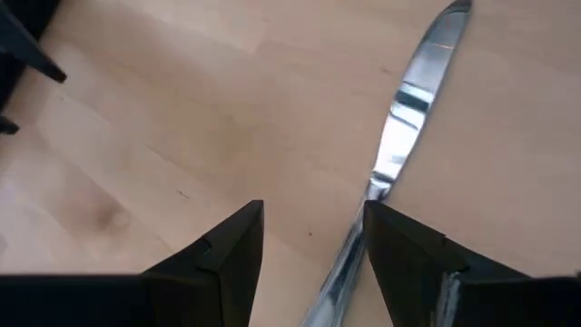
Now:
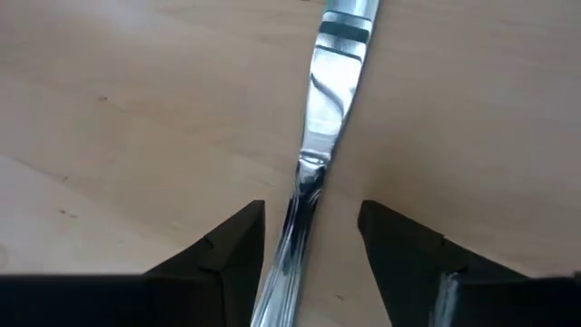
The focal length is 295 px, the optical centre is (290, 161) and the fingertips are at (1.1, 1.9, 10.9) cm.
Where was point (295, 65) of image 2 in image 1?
[376, 115]
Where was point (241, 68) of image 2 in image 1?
[336, 110]
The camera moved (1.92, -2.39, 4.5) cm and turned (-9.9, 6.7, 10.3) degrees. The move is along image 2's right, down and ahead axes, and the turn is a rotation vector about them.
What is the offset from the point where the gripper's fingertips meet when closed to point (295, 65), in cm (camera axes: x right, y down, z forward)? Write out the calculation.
Match in image 1: (376, 115)
Lens distortion: small
With the camera's turn undone = (376, 115) rotated by (9.9, -6.7, -10.3) degrees = (329, 51)
Shift in x = 329 - 295 = 34 px
Pixels from centre = 329 - 290 = 39 px
Depth = (focal length * move right - pixels from centre * move ahead) / shift = (295 * 1.92 - 39 * 4.5) / 34 = (566.4 - 175.5) / 34 = 390.9 / 34 = 11.5 cm
Right of the camera = (x - centre x) * depth / focal length = (295 - 290) * 11.5 / 295 = 0.2 cm
Down from the camera = (y - centre y) * depth / focal length = (65 - 161) * 11.5 / 295 = -3.7 cm
Offset = (right, down, depth) - fingertips = (0.2, -3.7, 11.5) - (1.1, 1.9, 10.9) = (-0.9, -5.6, 0.6) cm
Would closing now pinch that exact spot? no
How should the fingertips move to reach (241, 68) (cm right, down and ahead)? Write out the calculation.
Match in image 1: (336, 110)
Lens distortion: small
With the camera's turn undone = (336, 110) rotated by (9.9, -6.7, -10.3) degrees = (288, 52)
Shift in x = 288 - 241 = 47 px
Pixels from centre = 288 - 290 = -2 px
Depth = (focal length * move right - pixels from centre * move ahead) / shift = (295 * 1.92 - (-2) * 4.5) / 47 = (566.4 - (-9)) / 47 = 575.4 / 47 = 12.2 cm
Right of the camera = (x - centre x) * depth / focal length = (241 - 290) * 12.2 / 295 = -2.0 cm
Down from the camera = (y - centre y) * depth / focal length = (68 - 161) * 12.2 / 295 = -3.8 cm
Offset = (right, down, depth) - fingertips = (-2.0, -3.8, 12.2) - (1.1, 1.9, 10.9) = (-3.1, -5.7, 1.3) cm
Would closing now pinch that exact spot? no
